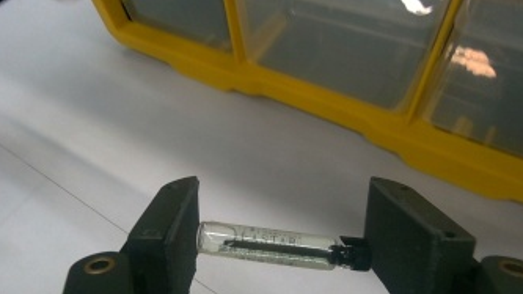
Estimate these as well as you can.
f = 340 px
Q1. Need the vial's length. [cm]
A1. About 3.4 cm.

Q2. How far away does the vial sit from the point where this was shot? [cm]
A2. The depth is 8.5 cm.

